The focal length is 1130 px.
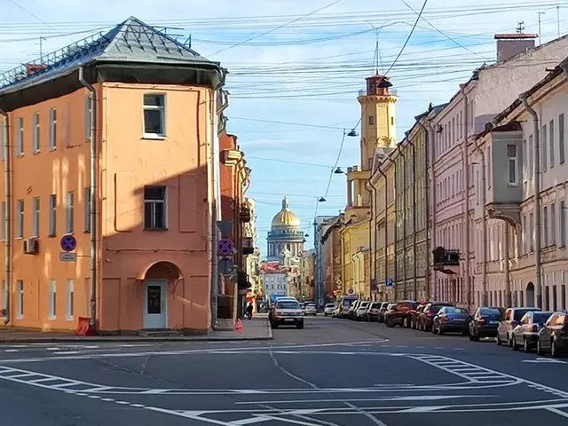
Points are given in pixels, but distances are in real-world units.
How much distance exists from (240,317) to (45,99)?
1377 inches

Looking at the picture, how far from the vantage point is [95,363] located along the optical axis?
2761 cm

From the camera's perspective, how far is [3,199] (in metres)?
51.0

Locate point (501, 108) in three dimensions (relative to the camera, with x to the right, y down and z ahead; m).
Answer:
(11.82, -5.66, 61.44)

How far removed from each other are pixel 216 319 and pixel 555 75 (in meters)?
17.0

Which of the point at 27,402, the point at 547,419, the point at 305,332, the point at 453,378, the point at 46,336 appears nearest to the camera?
the point at 547,419

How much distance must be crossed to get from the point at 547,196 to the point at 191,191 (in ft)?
50.9

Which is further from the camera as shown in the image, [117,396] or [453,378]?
[453,378]

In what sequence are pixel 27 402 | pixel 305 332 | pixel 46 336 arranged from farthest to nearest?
pixel 305 332
pixel 46 336
pixel 27 402

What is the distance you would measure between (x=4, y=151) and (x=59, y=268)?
7.53 metres

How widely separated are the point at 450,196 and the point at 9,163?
3053 cm

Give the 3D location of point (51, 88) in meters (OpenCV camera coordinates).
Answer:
(-9.53, -5.10, 46.34)

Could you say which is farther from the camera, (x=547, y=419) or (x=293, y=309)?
(x=293, y=309)

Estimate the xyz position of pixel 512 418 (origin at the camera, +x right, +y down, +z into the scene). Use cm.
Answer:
(306, 275, 1518)

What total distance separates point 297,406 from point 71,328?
2916 centimetres

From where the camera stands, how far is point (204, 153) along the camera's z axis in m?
43.8

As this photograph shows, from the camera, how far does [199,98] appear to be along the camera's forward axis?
4384cm

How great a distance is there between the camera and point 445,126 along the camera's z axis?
71750mm

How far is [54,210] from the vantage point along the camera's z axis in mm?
46969

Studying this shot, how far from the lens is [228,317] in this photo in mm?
51406

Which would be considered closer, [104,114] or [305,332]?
[104,114]

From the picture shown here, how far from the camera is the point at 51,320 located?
46281 millimetres

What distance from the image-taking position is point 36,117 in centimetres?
4822
